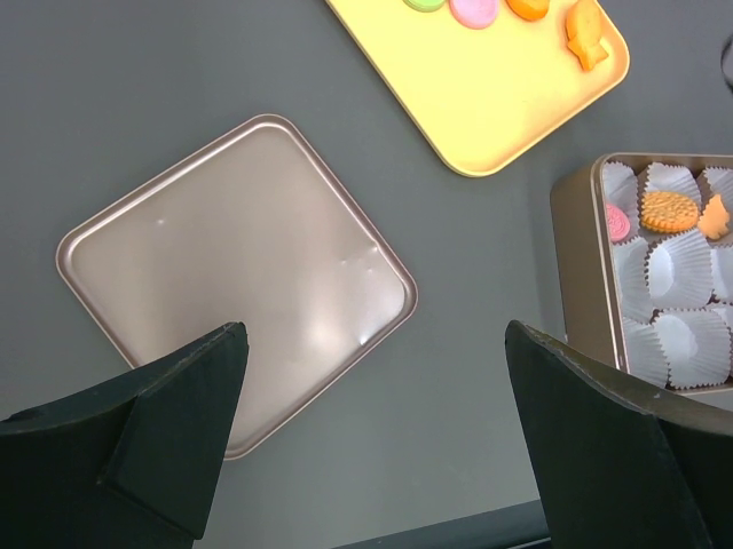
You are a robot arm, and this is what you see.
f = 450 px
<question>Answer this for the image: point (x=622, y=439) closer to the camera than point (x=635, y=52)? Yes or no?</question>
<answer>yes</answer>
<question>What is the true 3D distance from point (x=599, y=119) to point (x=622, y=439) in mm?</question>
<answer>About 403 mm.</answer>
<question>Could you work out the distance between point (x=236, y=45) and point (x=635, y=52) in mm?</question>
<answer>The distance is about 366 mm.</answer>
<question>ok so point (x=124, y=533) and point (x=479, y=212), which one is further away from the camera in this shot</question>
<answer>Farther: point (x=479, y=212)</answer>
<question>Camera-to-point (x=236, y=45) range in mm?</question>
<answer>340 mm or so.</answer>
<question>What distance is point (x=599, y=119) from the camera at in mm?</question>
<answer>Maybe 403 mm.</answer>
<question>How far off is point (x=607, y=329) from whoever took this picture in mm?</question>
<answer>Depth: 322 mm.</answer>
